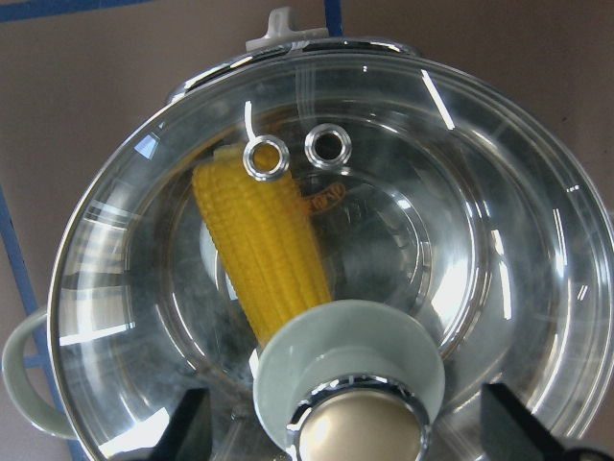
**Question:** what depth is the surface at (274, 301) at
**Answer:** Around 8.9 inches.

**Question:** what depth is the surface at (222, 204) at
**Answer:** Around 8.3 inches.

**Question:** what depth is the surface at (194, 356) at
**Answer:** Around 9.9 inches.

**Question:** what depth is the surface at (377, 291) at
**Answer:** Around 11.3 inches.

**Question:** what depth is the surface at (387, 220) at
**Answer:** Around 10.9 inches.

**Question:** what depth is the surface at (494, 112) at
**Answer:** Around 6.9 inches.

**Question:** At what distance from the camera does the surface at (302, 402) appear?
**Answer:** Around 5.6 inches.

